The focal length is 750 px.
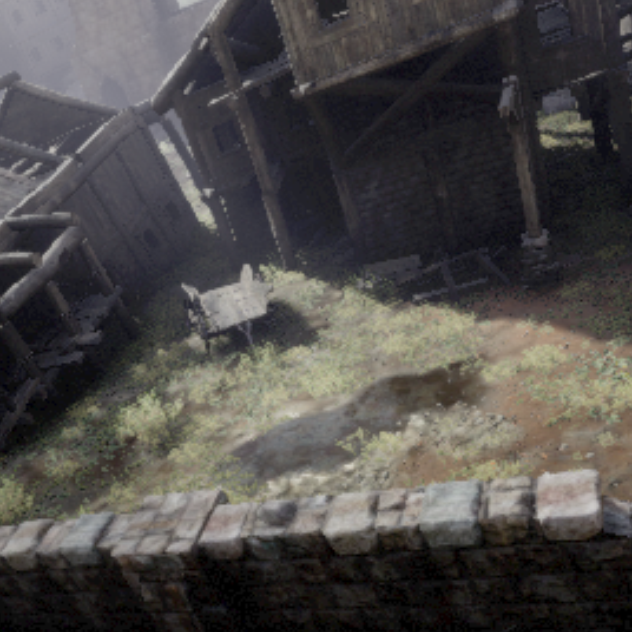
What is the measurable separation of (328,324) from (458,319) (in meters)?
3.88

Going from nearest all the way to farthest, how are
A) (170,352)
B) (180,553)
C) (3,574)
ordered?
(180,553) → (3,574) → (170,352)

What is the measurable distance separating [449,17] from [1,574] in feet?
51.1

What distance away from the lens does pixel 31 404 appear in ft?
65.6

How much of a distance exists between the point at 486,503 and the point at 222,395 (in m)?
11.1

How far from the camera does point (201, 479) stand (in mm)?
15465

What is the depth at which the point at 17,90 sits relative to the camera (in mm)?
31753

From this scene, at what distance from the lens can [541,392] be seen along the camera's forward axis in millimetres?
15355

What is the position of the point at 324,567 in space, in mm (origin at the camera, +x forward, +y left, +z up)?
(9224, -112, -3175)

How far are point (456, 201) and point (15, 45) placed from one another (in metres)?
48.5

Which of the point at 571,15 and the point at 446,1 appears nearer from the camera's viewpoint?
the point at 446,1

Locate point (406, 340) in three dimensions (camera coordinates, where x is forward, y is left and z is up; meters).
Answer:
(19.07, -2.11, -0.73)

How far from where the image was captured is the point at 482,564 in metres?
8.70

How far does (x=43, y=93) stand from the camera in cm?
3148

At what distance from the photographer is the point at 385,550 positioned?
889 centimetres

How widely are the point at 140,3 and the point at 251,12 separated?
2370 centimetres

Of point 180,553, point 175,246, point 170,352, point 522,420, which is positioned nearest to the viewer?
point 180,553

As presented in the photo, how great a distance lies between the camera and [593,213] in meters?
23.0

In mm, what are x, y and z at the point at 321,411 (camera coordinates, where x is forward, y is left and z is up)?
(16921, -92, -2186)

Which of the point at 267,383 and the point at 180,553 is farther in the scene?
the point at 267,383

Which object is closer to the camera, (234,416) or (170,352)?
(234,416)

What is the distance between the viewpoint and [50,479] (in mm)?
16468

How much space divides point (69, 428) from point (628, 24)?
28.7 metres
